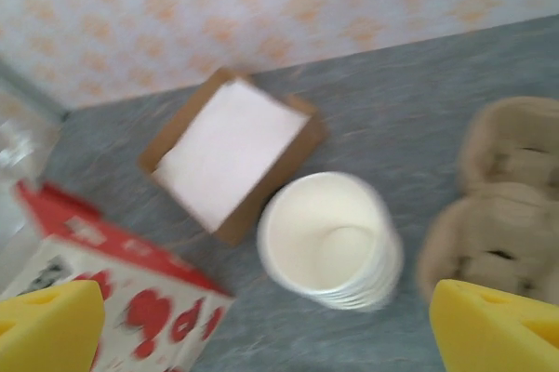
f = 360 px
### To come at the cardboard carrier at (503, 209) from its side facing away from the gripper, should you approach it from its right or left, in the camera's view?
Right.

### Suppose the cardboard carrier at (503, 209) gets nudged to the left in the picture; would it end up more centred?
Yes.

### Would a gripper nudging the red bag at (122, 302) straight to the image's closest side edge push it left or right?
Left.

